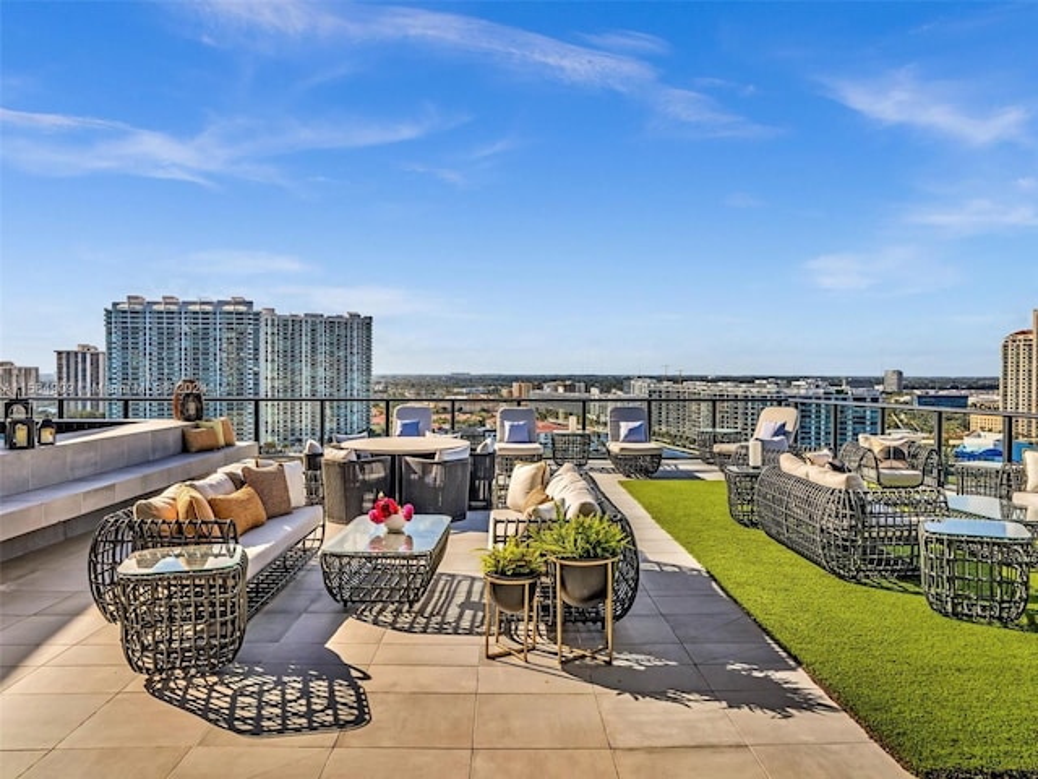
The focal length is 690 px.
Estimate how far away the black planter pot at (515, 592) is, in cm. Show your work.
Edges: (485, 579), (537, 579)
True span: about 25.5 cm
Span in pixels = 537 - 485 = 52 px
Depth = focal length * true span / span in pixels = 690 * 25.5 / 52 = 338.4 cm
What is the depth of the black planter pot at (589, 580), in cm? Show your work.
Edges: (555, 583), (613, 583)
True span: about 27.7 cm
Span in pixels = 613 - 555 = 58 px
Depth = focal length * true span / span in pixels = 690 * 27.7 / 58 = 329.5 cm
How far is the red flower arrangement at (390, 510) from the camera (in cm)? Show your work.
Edges: (368, 512), (414, 512)
True span: about 29.8 cm
Span in pixels = 414 - 368 = 46 px
Depth = focal length * true span / span in pixels = 690 * 29.8 / 46 = 447.0 cm
